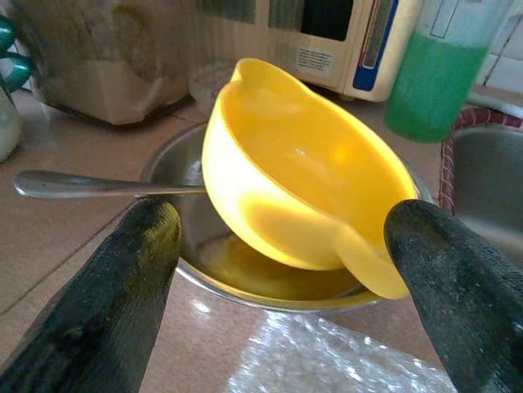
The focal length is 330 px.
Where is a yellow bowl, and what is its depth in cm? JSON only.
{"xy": [304, 182], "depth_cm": 19.4}
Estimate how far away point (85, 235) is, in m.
0.19
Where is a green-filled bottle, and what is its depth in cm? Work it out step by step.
Pixel: (454, 33)
Edges: (409, 44), (476, 77)
Apparent span = √((476 − 409)² + (77 − 44)²) = 75 px
True span ≈ 5.6 cm
Depth = focal length × true span / apparent span = 330 × 5.6 / 75 = 24.6 cm
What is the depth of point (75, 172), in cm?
22.9
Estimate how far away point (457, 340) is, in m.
0.07
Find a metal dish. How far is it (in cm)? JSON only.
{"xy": [218, 262], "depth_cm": 16.9}
